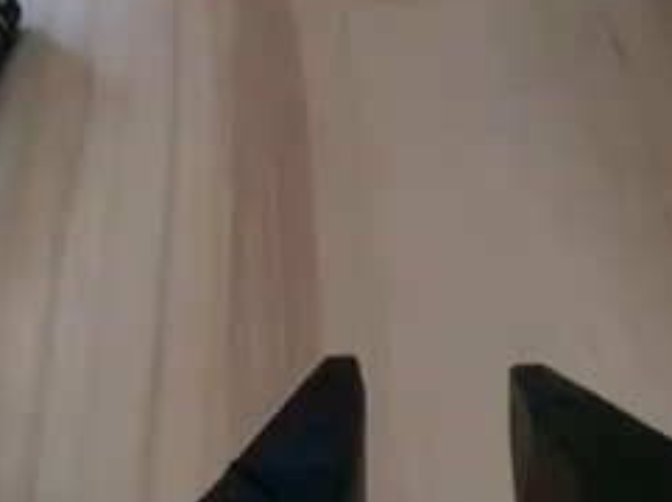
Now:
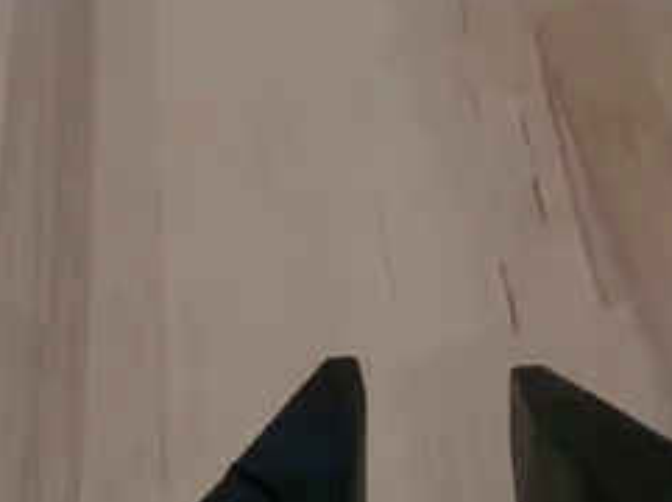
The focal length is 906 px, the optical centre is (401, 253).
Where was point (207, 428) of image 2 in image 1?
out of view
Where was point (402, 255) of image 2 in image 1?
[612, 360]
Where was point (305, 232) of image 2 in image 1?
[520, 336]
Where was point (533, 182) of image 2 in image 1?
out of view
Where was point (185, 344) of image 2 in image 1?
[417, 431]
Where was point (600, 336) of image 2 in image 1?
out of view
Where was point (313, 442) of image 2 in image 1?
on the gripper
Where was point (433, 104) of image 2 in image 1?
[631, 227]
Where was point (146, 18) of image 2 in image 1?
[359, 139]
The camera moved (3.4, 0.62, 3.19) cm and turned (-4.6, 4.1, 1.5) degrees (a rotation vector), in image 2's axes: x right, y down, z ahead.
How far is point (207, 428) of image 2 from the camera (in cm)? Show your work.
Match in image 1: out of view, so can't triangulate
Depth ≈ 17.9 cm
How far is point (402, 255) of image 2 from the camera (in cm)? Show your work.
Match in image 1: (612, 360)
Lens distortion: small
Corrected for the turn = (612, 360) rotated by (4.6, -4.1, -1.5) degrees = (545, 281)
Shift in x = 545 − 402 = 143 px
Pixels from centre = 545 − 401 = 144 px
Depth = (focal length × move right − pixels from centre × move ahead) / shift = (906 × 3.4 − 144 × 3.19) / 143 = (3080.4 − 459.36) / 143 = 2621.04 / 143 = 18.3 cm
